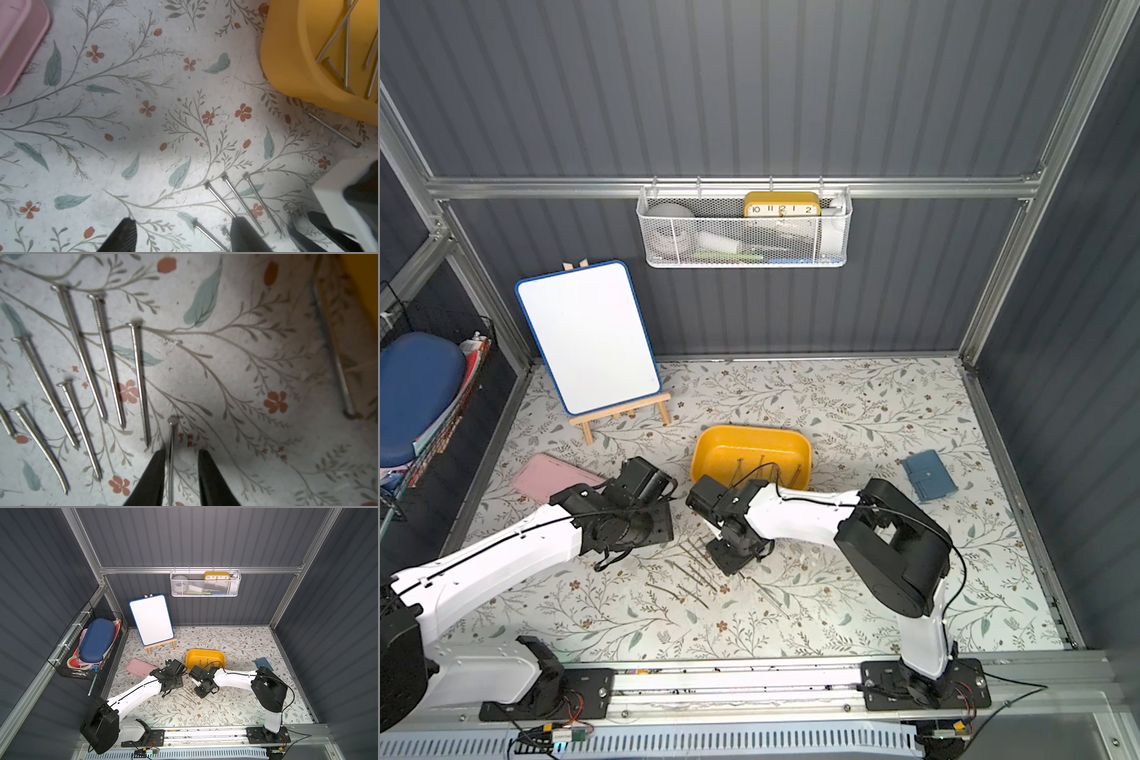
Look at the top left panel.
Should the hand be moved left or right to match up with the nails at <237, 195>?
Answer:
right
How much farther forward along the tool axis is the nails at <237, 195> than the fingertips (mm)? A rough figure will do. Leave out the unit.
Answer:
62
